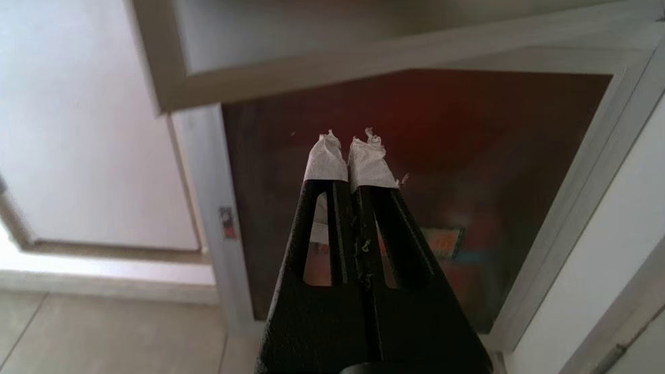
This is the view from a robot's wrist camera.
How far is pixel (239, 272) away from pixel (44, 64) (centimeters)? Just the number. 59.1
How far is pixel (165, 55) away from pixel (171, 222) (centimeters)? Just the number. 88.7
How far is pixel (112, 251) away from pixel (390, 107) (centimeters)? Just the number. 96.9
